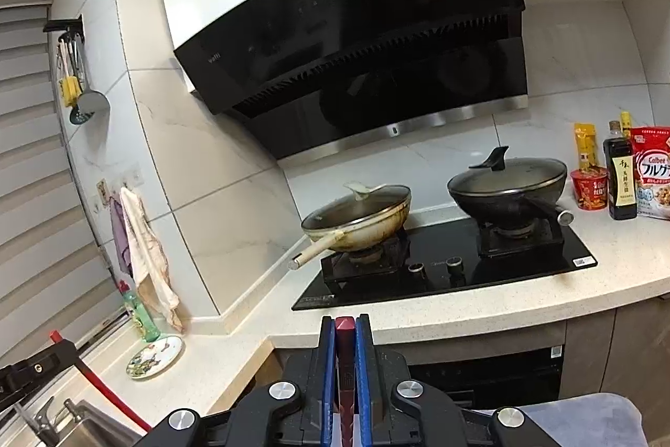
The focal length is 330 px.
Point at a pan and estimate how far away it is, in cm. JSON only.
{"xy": [357, 222], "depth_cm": 79.6}
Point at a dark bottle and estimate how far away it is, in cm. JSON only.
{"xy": [616, 146], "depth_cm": 60.1}
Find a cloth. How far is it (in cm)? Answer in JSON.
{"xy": [150, 269], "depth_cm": 77.3}
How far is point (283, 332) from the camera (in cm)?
75.7
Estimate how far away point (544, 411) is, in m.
0.387
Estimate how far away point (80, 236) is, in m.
0.835
